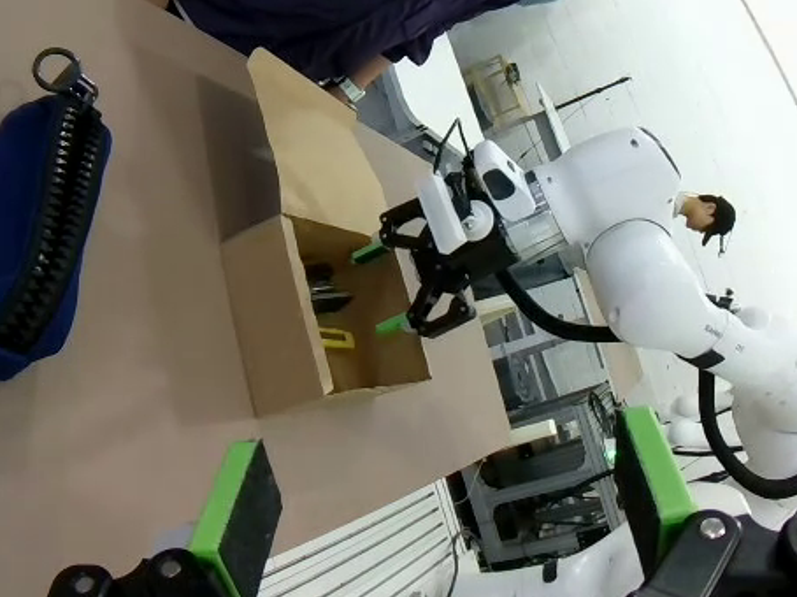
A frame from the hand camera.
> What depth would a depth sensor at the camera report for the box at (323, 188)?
~70.2 cm
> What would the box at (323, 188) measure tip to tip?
~40.6 cm
